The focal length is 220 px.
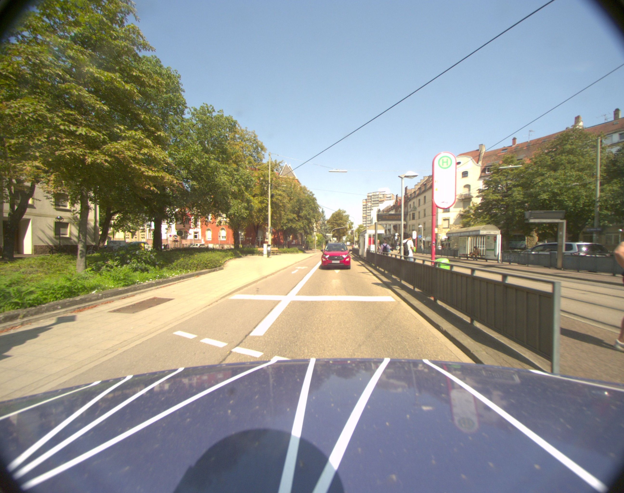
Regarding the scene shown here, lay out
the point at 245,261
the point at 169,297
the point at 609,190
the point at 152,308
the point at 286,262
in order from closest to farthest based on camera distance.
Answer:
1. the point at 152,308
2. the point at 169,297
3. the point at 245,261
4. the point at 286,262
5. the point at 609,190

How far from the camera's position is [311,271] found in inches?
508

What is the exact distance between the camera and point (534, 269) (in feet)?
43.8

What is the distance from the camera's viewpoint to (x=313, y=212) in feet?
112

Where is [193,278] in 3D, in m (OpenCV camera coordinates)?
(-4.88, 1.19, 8.92)

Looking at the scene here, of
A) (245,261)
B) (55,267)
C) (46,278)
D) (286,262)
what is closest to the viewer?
(46,278)

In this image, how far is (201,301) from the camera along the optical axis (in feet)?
20.6

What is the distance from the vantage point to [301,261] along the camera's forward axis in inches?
787

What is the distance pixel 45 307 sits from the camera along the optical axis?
4.72 metres

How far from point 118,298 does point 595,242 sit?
30177mm

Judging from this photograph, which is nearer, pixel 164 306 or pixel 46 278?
pixel 164 306

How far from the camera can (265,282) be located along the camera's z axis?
32.3 feet

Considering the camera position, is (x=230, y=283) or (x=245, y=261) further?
(x=245, y=261)

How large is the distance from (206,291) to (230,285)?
3.41ft

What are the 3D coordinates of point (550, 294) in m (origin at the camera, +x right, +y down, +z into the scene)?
(9.02, 1.71, 8.32)

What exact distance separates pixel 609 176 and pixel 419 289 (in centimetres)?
3218

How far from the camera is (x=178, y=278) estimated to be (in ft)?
28.4

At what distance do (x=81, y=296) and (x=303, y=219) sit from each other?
3196 cm

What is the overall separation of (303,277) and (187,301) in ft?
18.4

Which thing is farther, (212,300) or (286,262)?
(286,262)

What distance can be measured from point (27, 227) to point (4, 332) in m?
27.4

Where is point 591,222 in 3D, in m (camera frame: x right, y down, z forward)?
(25.86, -2.50, 20.37)

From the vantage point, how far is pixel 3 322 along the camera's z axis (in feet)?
13.2
